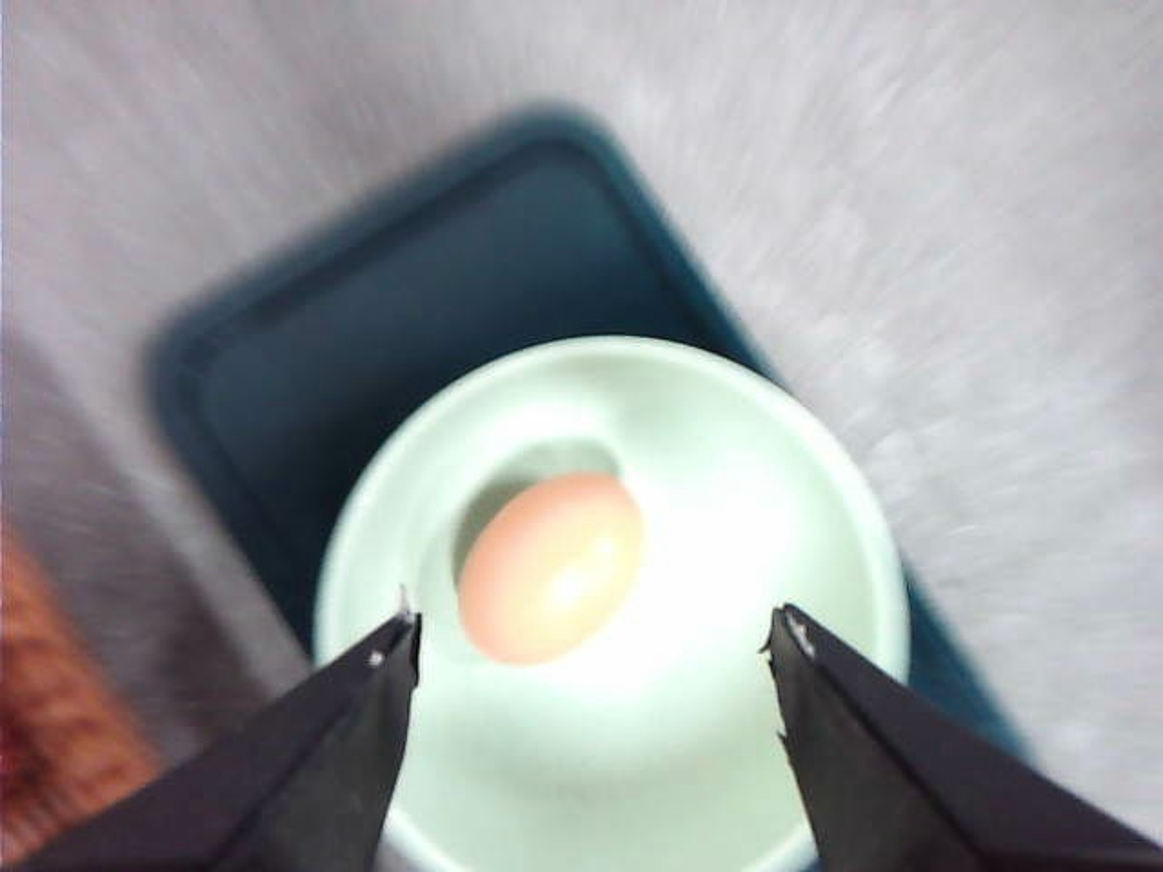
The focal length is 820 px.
The egg is approximately 6.0 cm in width.
The egg appears at a camera distance of 22.9 cm.
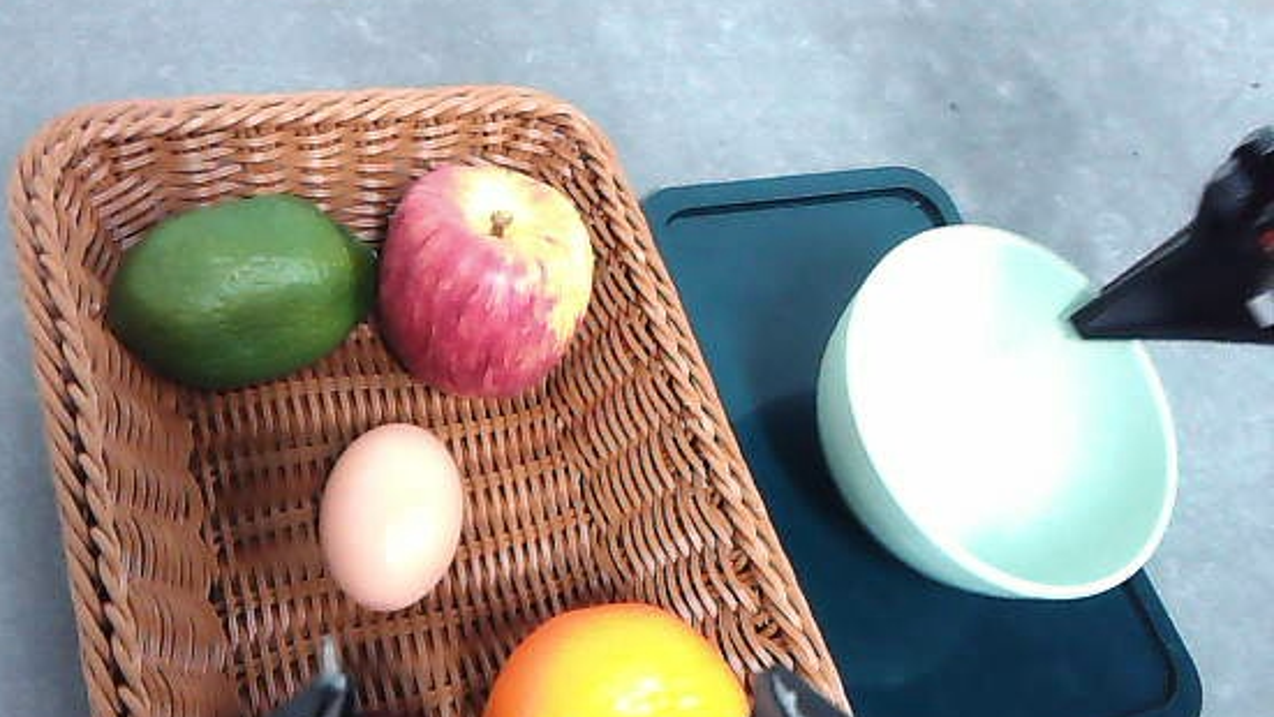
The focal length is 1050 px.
The red apple at column 484, row 264 is approximately 6.7 cm in width.
The egg appears at a camera distance of 31.8 cm.
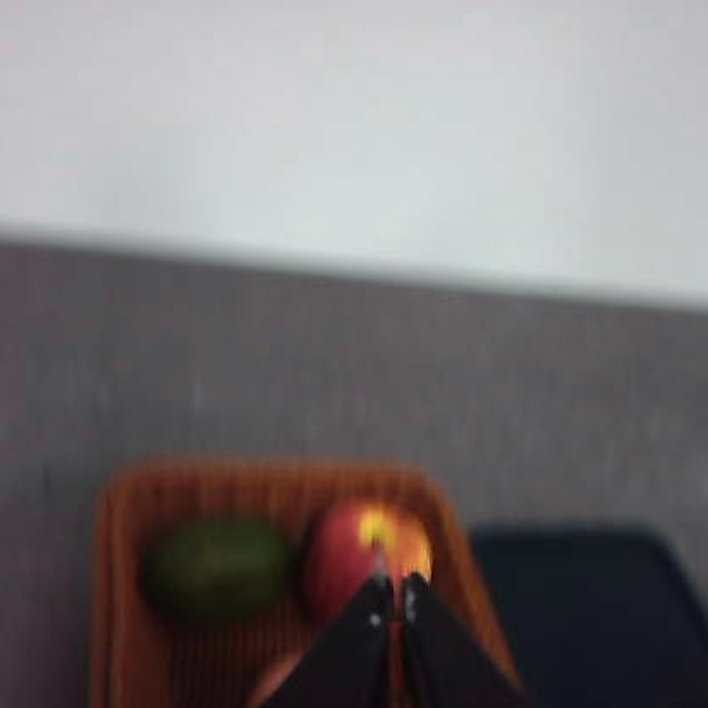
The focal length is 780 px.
The green fruit is approximately 5.4 cm in width.
The green fruit appears at a camera distance of 40.8 cm.
